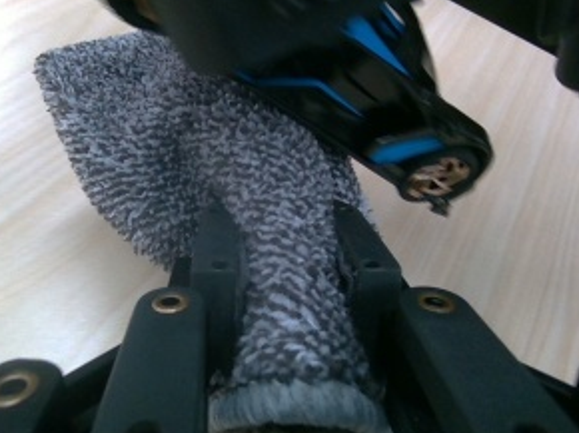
Q1. How far should the jaws open to grab the wheel? Report lengths in inches.
A1. 0.8 inches

